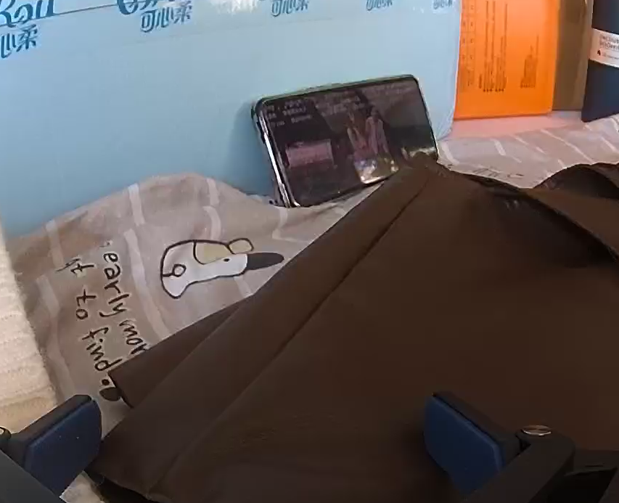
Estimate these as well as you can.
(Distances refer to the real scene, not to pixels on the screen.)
est. distance the spot at pixel (611,84) to the spot at pixel (87,55): 0.559 metres
the spot at pixel (179,183) depth beyond the spot at pixel (19,419): 0.159 metres
the spot at pixel (201,279) to the spot at pixel (188,14) straight line: 0.145 metres
real distance the spot at pixel (19,419) to the spot at pixel (179,183): 0.178 metres
